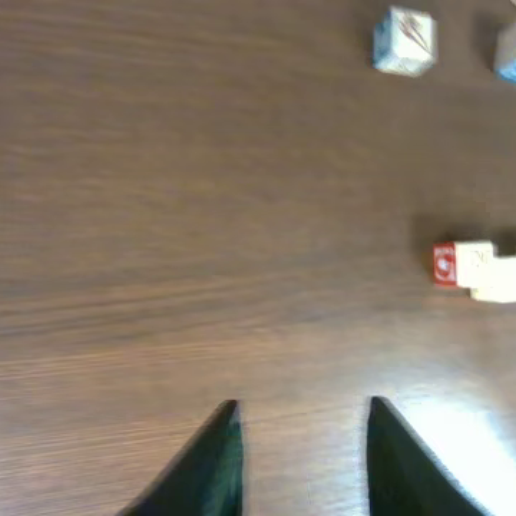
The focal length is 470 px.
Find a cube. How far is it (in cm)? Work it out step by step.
Position in the image: (403, 33)
Endpoints: (374, 40), (434, 43)
Size in the image = √((434 - 374)² + (43 - 40)²) = 60 px
True size ≈ 4.2 cm
Distance from the camera = focal length × true size / size in the image = 470 × 4.2 / 60 = 32.9 cm
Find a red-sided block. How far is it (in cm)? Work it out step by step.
Position in the image: (445, 250)
Endpoints: (445, 242), (445, 285)
Size in the image = 285 - 242 = 43 px
True size ≈ 3.1 cm
Distance from the camera = focal length × true size / size in the image = 470 × 3.1 / 43 = 33.9 cm
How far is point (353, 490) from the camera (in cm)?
32.3
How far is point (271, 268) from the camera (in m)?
0.309
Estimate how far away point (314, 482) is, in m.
0.315
